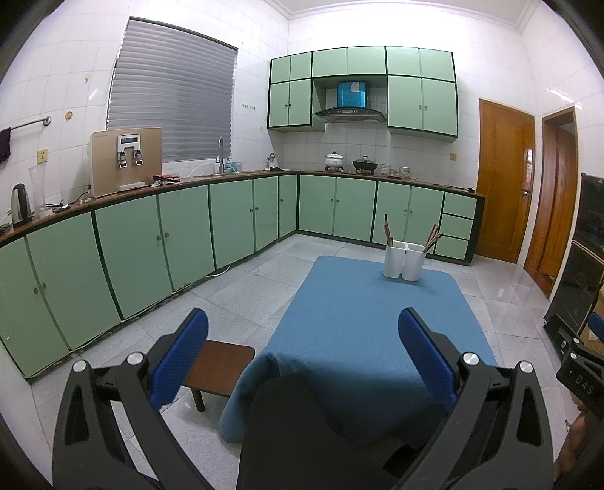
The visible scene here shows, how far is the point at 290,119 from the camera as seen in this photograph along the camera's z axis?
263.5 centimetres

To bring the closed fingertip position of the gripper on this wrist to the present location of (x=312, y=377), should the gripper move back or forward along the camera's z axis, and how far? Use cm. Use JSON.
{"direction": "forward", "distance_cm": 32.1}

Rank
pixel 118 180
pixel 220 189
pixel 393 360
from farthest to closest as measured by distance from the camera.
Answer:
pixel 220 189 > pixel 118 180 > pixel 393 360

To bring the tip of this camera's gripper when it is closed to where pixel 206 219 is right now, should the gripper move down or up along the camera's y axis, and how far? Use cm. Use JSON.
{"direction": "up", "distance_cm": 23.9}

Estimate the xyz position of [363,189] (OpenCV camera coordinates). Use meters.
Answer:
(0.659, -0.630, 2.432)

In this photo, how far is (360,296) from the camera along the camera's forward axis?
710mm

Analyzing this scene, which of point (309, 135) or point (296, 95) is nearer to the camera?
point (296, 95)

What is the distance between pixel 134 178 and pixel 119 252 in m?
0.511

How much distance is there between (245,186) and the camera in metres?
1.919

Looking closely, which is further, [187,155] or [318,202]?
[318,202]

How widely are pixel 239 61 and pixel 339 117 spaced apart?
55.93 inches

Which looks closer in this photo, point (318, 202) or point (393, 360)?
point (393, 360)

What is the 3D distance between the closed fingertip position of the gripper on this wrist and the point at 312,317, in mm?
507

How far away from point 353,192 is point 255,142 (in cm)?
138.2

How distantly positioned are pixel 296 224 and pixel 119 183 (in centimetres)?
212.0

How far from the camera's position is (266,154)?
2.923 metres

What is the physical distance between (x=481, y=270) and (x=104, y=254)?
3271mm

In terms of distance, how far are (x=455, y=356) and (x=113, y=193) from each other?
1644 mm

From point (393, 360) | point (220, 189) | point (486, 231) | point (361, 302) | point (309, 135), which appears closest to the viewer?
point (393, 360)

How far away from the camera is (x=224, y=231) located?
1.807 m

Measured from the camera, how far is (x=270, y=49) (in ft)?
7.777

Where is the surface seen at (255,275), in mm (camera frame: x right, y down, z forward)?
(-399, 233, 1893)

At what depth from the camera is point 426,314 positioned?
0.606m

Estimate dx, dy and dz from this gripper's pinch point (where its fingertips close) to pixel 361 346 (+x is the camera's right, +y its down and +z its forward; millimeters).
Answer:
(137, 200, 373)

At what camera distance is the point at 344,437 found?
0.463m

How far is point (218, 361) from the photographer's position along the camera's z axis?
2.421ft

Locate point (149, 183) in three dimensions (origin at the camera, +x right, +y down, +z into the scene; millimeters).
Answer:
(-1058, -441, 1300)
